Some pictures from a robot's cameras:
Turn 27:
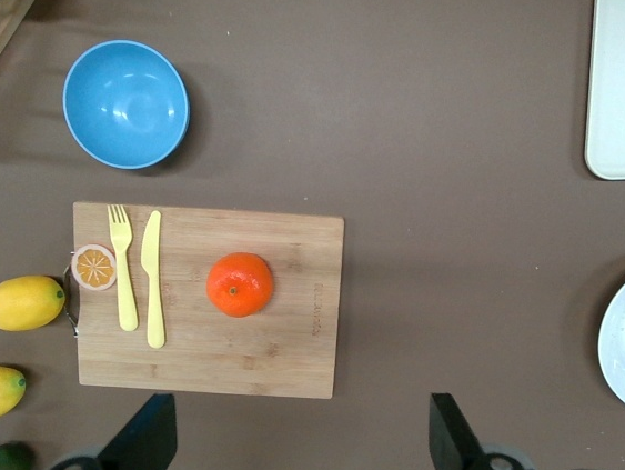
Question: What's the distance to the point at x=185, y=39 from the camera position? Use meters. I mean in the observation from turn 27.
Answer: 0.517 m or so.

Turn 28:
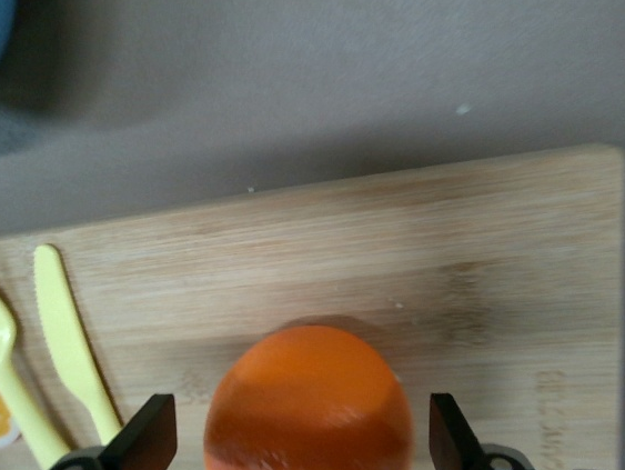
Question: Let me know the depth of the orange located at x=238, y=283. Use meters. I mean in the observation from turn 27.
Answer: I'd say 0.483 m.

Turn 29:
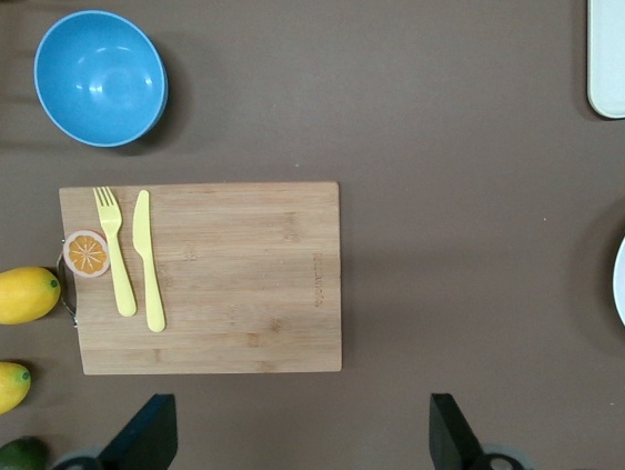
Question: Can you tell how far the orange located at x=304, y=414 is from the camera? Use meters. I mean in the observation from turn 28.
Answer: I'd estimate 0.135 m.

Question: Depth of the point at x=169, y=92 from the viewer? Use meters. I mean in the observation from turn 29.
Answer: Somewhere near 0.510 m.

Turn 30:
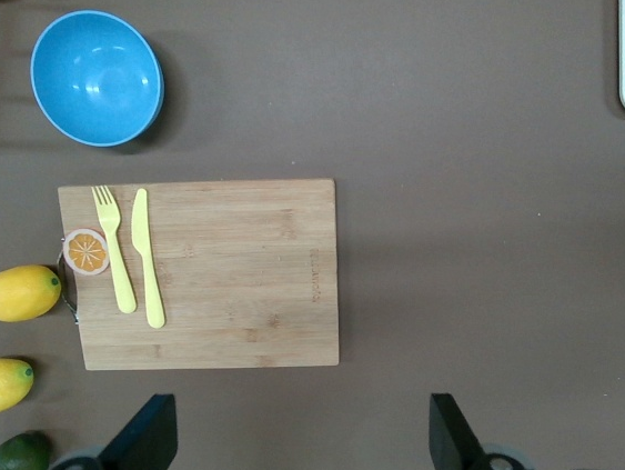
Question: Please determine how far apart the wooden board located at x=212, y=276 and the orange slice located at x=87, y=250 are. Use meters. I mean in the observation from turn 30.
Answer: I get 0.155 m.

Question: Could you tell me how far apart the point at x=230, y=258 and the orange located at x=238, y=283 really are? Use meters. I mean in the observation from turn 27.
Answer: 0.037 m or so.

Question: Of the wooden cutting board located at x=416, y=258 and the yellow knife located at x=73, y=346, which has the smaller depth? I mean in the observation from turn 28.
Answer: Looks like the wooden cutting board.

